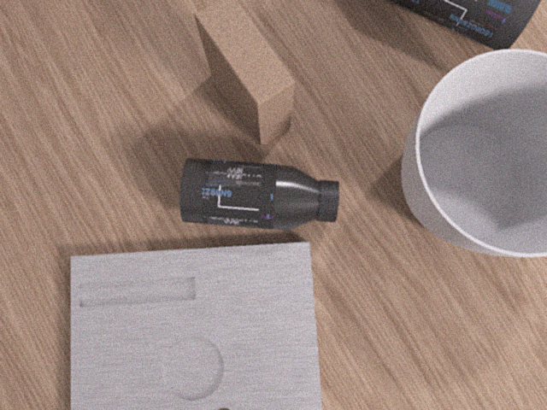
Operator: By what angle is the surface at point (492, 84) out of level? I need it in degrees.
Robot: 81°
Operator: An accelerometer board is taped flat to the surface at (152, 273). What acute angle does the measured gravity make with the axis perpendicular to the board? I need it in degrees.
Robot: 0°
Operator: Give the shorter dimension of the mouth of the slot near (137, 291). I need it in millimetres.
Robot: 16 millimetres
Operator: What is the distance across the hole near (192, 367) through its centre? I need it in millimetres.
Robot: 44 millimetres
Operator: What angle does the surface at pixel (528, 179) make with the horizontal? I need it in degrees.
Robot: 73°
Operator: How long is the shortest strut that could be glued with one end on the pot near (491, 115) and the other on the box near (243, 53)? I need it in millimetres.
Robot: 77 millimetres
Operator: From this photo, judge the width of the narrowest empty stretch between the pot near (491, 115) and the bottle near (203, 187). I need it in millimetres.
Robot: 43 millimetres
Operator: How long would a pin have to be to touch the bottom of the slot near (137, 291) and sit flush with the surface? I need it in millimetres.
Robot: 5 millimetres
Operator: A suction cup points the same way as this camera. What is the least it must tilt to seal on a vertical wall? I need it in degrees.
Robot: 81°
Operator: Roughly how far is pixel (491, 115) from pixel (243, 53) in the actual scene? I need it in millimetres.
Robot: 194 millimetres
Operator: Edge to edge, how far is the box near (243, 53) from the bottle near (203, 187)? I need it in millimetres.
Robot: 19 millimetres
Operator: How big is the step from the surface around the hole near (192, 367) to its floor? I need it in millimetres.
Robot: 3 millimetres
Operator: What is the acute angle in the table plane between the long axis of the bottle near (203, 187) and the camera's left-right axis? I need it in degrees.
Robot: 5°
